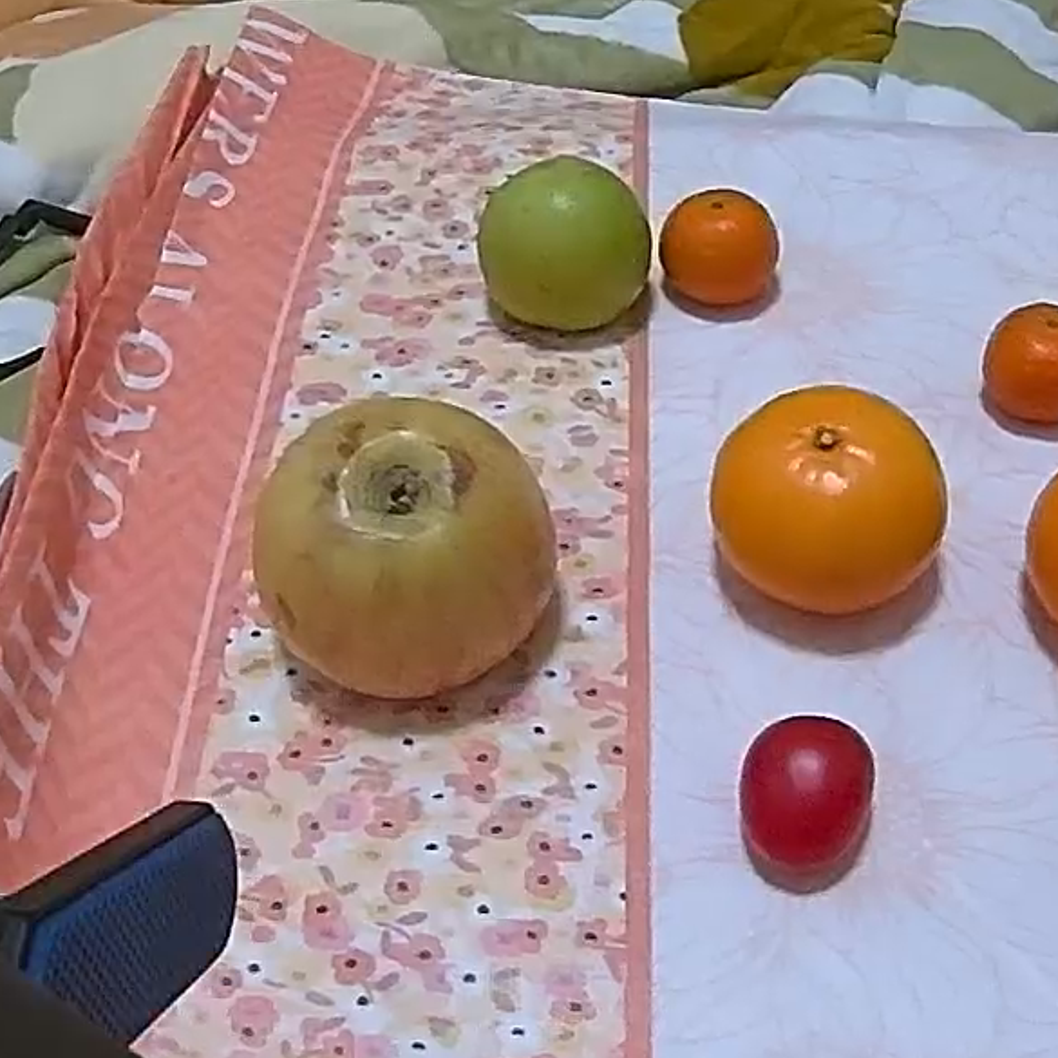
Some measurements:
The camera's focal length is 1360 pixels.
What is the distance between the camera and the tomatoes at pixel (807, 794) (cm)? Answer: It's 28.8 cm away.
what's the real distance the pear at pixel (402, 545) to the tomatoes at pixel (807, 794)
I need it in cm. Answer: About 10.3 cm.
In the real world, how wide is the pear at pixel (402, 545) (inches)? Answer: I'd estimate 2.8 in.
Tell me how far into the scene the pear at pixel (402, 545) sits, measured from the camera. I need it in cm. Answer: 29.2 cm, roughly.
